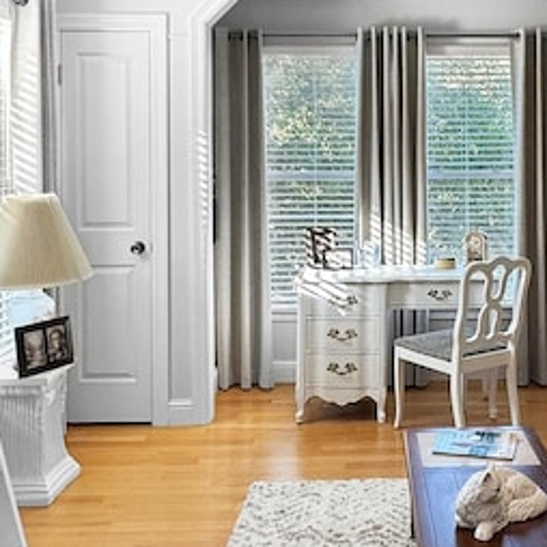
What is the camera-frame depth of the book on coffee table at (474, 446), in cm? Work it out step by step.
Edge pixels: (433, 442), (517, 445)
Actual size across the view ~ 29.7 cm
Apparent size = sqrt((517 - 433)**2 + (445 - 442)**2) = 84 px
Focal length ~ 1180 px
Depth = focal length * actual size / apparent size = 1180 * 29.7 / 84 = 417.2 cm
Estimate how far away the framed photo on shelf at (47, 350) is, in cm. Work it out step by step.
Edge pixels: (43, 320), (43, 373)
Actual size across the view ~ 22.4 cm
Apparent size = 373 - 320 = 53 px
Depth = focal length * actual size / apparent size = 1180 * 22.4 / 53 = 498.7 cm
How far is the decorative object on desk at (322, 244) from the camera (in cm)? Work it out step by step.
Edge pixels: (320, 225), (320, 268)
Actual size across the view ~ 24.8 cm
Apparent size = 268 - 225 = 43 px
Depth = focal length * actual size / apparent size = 1180 * 24.8 / 43 = 680.6 cm
